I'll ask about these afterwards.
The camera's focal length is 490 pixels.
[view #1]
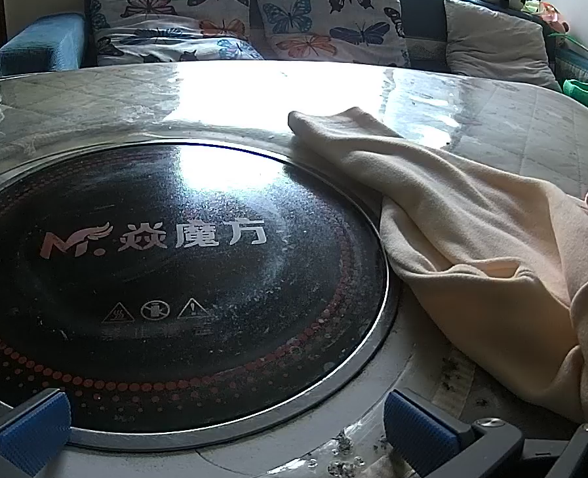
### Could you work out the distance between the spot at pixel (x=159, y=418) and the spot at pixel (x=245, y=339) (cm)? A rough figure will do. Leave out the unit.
5

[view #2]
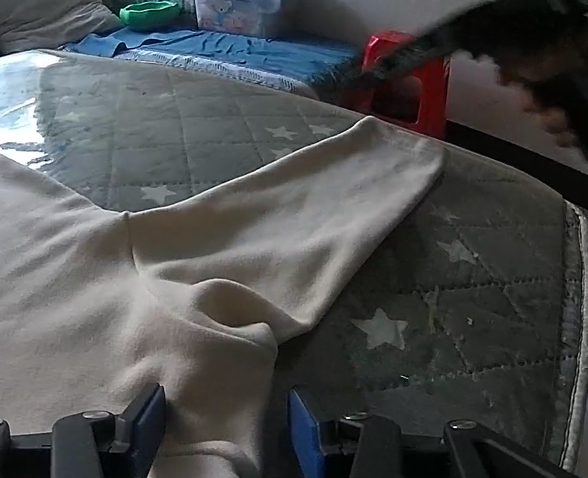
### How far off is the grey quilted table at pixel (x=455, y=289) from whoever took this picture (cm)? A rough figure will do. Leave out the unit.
24

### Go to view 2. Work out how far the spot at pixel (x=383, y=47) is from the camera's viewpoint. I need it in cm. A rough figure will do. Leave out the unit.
161

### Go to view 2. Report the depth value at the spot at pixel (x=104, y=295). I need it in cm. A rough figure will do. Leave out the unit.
21

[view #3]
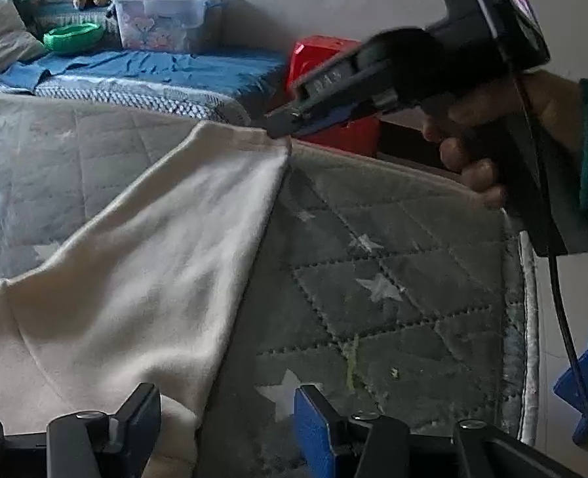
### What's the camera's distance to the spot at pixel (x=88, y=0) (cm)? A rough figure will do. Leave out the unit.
198

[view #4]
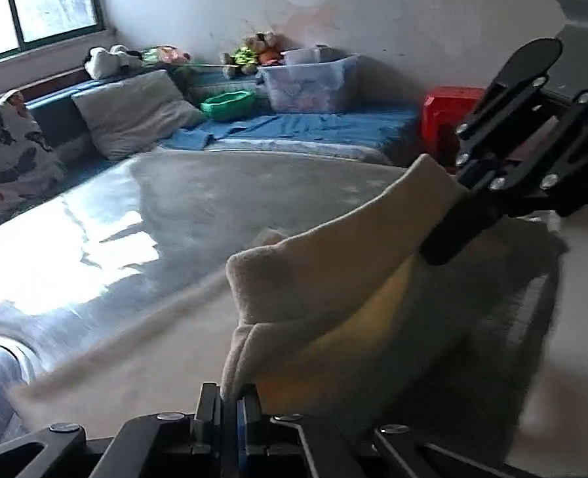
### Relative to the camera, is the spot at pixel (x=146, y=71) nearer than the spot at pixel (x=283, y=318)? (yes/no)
no

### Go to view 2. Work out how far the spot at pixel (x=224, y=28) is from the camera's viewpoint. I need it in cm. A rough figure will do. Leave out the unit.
196

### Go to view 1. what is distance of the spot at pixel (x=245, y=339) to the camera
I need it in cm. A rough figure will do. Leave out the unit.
17

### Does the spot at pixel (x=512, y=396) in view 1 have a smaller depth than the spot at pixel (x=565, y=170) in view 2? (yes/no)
yes

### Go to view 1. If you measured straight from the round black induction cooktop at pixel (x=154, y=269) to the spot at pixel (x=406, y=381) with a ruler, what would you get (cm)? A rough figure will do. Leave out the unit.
11

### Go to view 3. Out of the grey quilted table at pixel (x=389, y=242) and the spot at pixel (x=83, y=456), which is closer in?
spot at pixel (x=83, y=456)

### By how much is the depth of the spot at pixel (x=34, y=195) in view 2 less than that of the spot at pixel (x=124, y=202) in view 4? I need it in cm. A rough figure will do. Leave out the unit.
37

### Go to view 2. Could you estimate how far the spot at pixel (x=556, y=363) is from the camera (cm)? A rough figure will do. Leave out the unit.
21

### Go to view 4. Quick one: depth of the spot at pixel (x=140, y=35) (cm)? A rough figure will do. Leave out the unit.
296

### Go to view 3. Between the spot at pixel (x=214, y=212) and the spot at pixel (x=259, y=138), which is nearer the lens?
spot at pixel (x=214, y=212)

